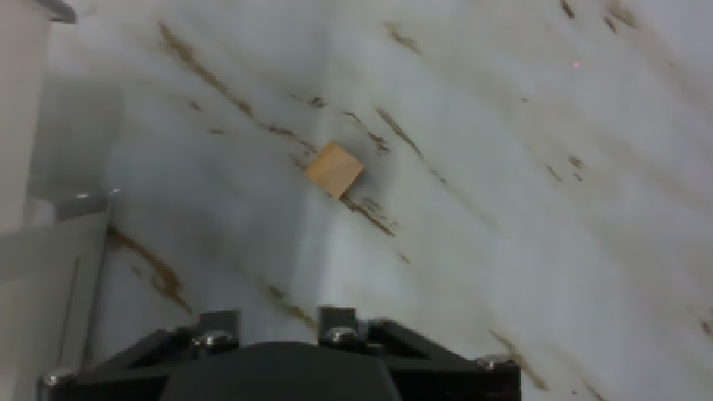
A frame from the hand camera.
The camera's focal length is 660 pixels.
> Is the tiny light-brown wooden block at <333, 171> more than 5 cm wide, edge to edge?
No.
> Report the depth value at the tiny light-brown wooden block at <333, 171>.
0.444 m or so.
